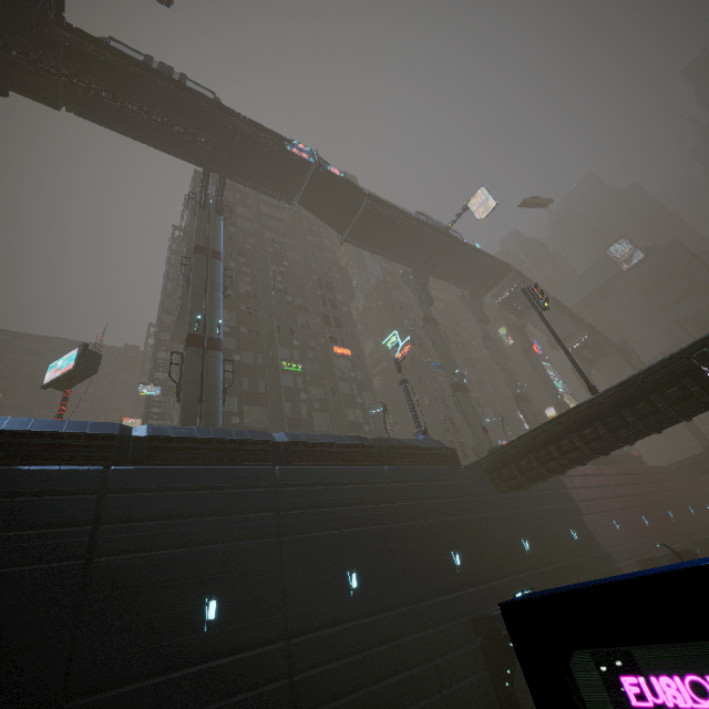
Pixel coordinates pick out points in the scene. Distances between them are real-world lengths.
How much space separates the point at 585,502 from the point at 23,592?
1250 inches

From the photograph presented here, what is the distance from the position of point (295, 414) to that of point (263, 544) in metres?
16.6

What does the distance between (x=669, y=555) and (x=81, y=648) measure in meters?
32.5

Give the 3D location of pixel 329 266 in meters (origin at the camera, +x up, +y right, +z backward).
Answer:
(12.27, -3.47, -49.41)

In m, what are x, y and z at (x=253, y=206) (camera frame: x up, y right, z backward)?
(19.82, -13.58, -47.50)

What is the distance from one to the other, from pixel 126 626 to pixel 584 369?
63.3 m

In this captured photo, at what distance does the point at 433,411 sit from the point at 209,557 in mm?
31189

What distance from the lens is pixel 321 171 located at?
3459 cm

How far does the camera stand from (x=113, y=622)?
33.2 ft

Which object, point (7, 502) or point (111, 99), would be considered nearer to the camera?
point (7, 502)

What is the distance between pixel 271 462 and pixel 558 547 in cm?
1914

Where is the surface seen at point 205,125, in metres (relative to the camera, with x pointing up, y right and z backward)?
(19.24, -12.53, -29.81)

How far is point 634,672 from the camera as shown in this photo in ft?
7.91

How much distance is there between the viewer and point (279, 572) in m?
13.1

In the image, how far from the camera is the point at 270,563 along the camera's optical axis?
13.0 m

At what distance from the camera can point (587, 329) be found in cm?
5266

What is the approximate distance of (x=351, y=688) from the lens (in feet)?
39.4

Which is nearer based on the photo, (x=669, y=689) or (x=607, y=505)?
(x=669, y=689)

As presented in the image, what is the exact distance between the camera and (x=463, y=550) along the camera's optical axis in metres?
18.2

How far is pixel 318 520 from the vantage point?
14.9 metres

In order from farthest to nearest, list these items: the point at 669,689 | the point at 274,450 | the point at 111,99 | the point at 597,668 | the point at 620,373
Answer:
the point at 620,373, the point at 111,99, the point at 274,450, the point at 597,668, the point at 669,689

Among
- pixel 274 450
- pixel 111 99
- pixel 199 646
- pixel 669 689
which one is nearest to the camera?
pixel 669 689

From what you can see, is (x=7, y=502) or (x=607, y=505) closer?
(x=7, y=502)
